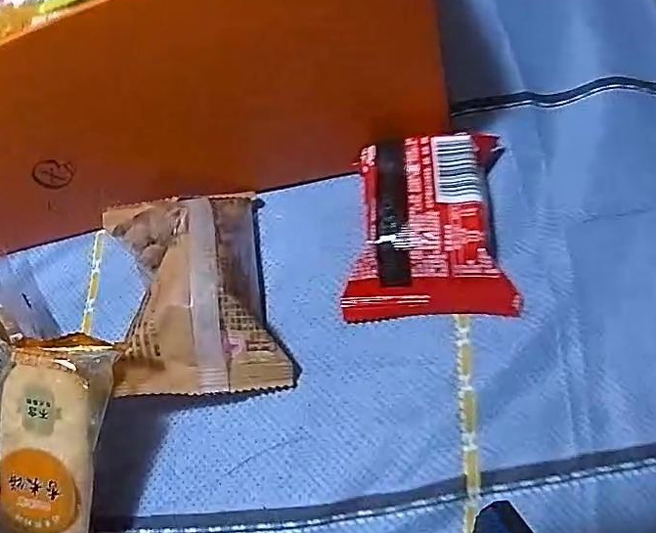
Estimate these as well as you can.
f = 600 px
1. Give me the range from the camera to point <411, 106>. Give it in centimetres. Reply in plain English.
The camera depth at point <411, 106> is 22.6 cm.
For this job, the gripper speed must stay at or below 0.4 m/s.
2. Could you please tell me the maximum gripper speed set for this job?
0.4 m/s
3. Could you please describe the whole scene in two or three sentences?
Several wrapped packets, including a red one, a brown one and a pale one with an orange label, lie on a blue cloth with dark and yellow lines. A large orange box-like object fills the upper left. A small dark tip pokes in at the bottom edge.
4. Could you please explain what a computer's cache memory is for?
It keeps frequently used data close to the processor so that it can be reached quickly.
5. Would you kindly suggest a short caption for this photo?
Wrapped snacks on a lined cloth
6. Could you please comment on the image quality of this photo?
The picture is somewhat soft, so the small print on the wrappers is hard to read.
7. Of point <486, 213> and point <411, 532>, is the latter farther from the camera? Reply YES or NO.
NO
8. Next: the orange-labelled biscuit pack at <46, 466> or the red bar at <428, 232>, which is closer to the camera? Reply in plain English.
Of the orange-labelled biscuit pack at <46, 466> and the red bar at <428, 232>, the one in front from the camera's view is the orange-labelled biscuit pack.
